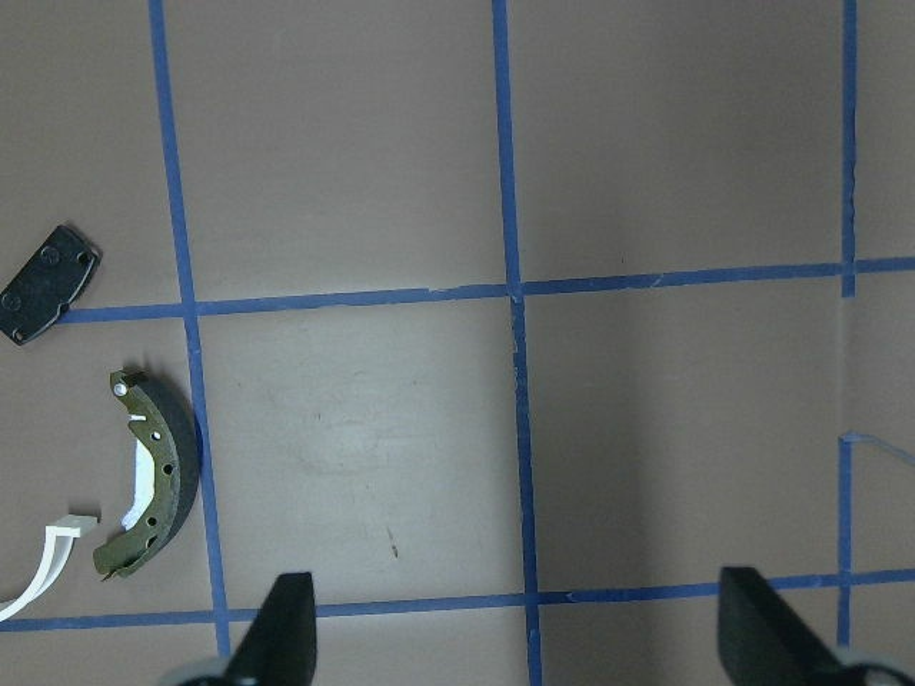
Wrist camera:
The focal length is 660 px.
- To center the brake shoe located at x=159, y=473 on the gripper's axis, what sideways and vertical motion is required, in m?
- 0.232 meters to the left, 0.070 meters down
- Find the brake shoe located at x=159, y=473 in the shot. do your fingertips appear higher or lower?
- lower
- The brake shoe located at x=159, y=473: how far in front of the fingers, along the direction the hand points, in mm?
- 309 millimeters
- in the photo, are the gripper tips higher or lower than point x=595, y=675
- higher
